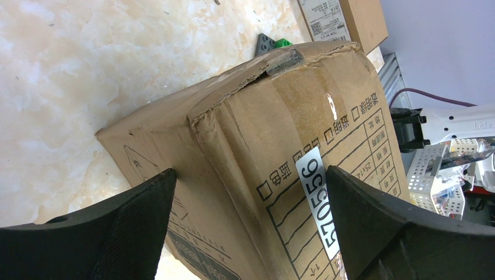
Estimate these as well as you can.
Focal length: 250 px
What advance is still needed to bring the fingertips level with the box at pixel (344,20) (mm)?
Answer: Around 373 mm.
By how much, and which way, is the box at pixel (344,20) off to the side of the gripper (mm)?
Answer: Right: 166 mm.
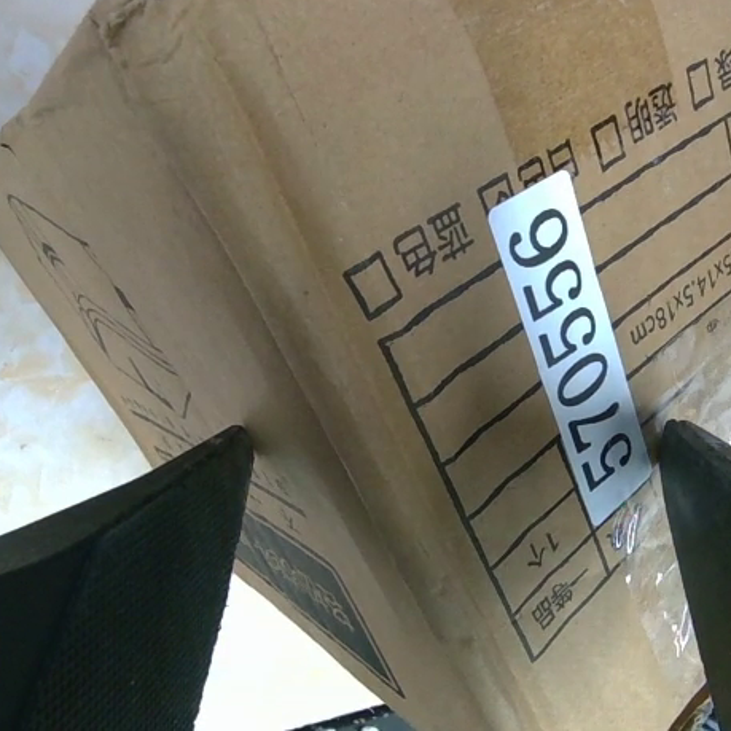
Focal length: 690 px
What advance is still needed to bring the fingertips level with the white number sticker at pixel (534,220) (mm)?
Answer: Around 10 mm.
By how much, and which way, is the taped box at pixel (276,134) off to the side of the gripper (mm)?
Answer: Left: 24 mm.
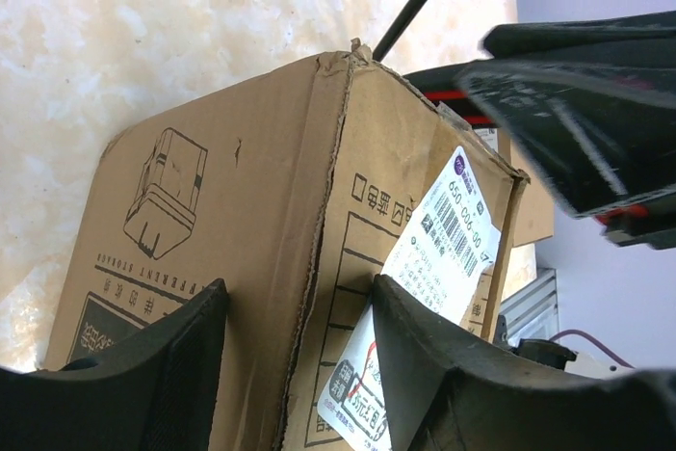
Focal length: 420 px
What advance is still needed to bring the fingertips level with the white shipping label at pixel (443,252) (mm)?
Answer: Around 25 mm.
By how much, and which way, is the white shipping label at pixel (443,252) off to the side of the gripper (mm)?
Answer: Right: 60 mm.
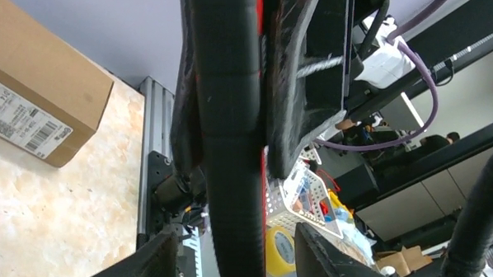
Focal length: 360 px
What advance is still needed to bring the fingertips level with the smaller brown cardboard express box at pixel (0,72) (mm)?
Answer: Around 250 mm.
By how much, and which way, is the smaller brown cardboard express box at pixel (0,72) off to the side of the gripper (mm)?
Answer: Left: 254 mm.
